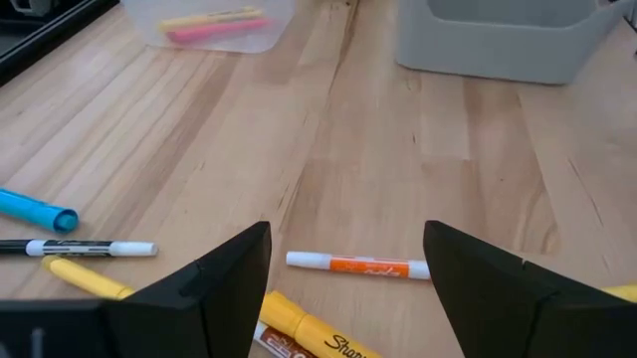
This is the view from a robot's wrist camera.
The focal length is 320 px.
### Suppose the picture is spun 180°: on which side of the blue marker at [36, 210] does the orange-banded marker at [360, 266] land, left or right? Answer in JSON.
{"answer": "left"}

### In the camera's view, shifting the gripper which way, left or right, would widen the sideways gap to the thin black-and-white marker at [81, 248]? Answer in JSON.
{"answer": "right"}

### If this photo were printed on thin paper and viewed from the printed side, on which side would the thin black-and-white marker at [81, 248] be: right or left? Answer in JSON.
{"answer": "left"}

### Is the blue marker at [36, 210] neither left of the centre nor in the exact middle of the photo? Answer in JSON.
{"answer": "no"}

